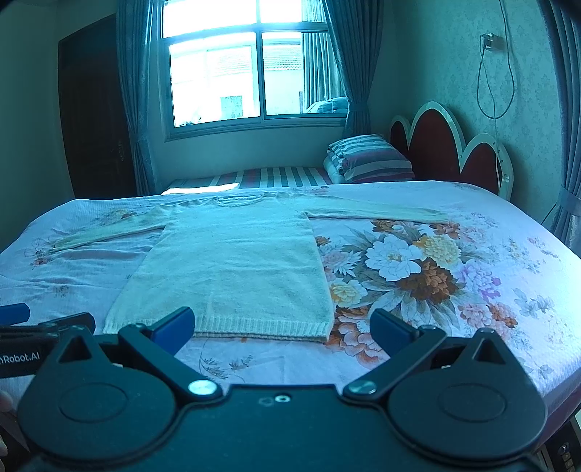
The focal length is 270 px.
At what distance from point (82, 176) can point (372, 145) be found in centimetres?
273.1

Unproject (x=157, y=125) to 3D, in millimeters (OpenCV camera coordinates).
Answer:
(-1138, -1088, 2046)

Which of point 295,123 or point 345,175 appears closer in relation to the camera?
point 345,175

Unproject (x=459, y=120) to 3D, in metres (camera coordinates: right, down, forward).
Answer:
(1.088, -0.792, 1.295)

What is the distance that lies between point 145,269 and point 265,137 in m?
1.992

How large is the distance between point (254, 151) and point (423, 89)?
152.4cm

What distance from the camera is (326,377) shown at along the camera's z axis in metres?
0.288

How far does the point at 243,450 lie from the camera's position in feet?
0.133

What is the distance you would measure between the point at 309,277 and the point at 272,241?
151 mm

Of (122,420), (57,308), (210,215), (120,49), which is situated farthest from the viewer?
(120,49)

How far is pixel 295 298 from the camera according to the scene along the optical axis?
41.7 cm

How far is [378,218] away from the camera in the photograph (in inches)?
26.10

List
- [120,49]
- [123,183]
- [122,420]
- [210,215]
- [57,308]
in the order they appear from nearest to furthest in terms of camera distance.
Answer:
[122,420] → [57,308] → [210,215] → [120,49] → [123,183]

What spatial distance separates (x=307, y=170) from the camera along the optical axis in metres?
2.247

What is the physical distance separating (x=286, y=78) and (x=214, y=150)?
91.1cm

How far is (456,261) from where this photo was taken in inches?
18.65

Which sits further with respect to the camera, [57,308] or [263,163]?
[263,163]

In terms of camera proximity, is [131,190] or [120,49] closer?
[120,49]

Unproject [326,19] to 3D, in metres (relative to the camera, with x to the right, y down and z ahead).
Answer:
(0.354, -1.934, 1.667)

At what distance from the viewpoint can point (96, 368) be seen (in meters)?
0.055

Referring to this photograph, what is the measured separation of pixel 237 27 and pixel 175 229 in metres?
2.146

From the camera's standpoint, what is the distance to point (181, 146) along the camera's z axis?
2180mm

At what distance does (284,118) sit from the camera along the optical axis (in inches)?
85.17
